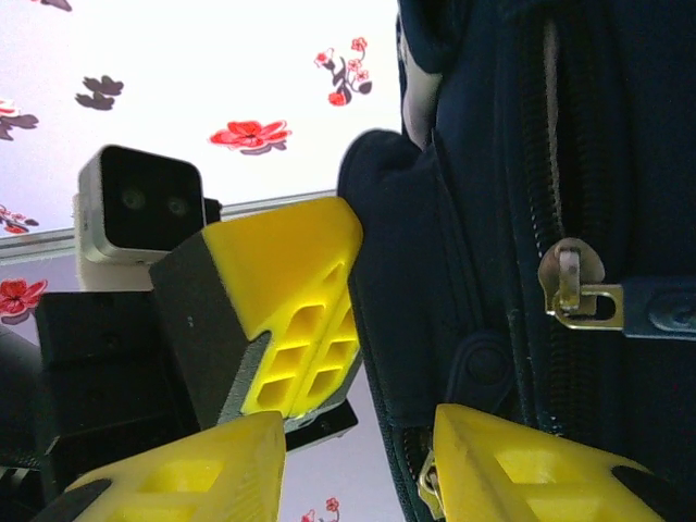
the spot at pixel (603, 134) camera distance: 8.0 cm
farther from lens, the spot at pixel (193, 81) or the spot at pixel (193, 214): The spot at pixel (193, 81)
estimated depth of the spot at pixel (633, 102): 7.8 cm
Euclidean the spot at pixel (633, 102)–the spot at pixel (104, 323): 15.1 cm
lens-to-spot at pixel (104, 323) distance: 13.4 cm
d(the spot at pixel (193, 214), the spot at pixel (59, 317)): 6.4 cm
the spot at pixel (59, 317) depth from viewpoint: 12.7 cm
